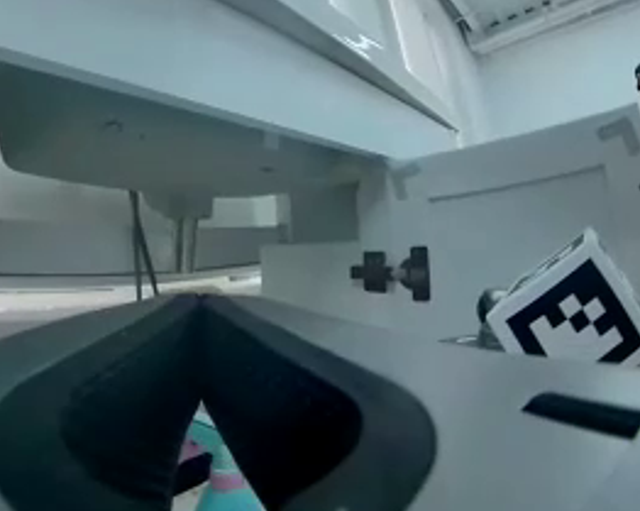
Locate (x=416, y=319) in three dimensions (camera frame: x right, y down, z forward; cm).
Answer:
(11.9, 8.0, 49.5)

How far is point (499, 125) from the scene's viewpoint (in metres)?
4.217

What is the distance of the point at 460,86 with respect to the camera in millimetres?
3285

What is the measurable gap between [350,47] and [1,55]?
1.031 feet

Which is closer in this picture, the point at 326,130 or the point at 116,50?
the point at 116,50

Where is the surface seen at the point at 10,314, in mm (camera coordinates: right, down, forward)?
(-492, 141, 506)

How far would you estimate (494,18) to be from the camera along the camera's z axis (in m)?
3.999

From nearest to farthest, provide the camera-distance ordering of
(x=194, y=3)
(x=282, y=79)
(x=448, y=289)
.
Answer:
(x=194, y=3) → (x=282, y=79) → (x=448, y=289)

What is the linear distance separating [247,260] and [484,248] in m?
0.550

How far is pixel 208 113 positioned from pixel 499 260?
351 millimetres

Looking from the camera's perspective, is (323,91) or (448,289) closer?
(323,91)

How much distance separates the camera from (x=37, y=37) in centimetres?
12.1

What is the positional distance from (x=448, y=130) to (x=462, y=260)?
14.23 inches

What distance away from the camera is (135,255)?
612 millimetres

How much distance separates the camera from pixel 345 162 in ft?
1.569

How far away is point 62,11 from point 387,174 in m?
0.415

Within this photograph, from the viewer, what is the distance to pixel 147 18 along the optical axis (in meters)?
0.172

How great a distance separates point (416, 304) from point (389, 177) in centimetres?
16.0

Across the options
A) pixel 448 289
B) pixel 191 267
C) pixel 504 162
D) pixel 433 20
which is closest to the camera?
pixel 504 162

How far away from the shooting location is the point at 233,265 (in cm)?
82.1

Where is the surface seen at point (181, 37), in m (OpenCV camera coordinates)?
(-0.085, -0.136, 0.195)

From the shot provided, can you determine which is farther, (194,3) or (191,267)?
(191,267)

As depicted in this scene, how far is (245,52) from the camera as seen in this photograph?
24.4 cm
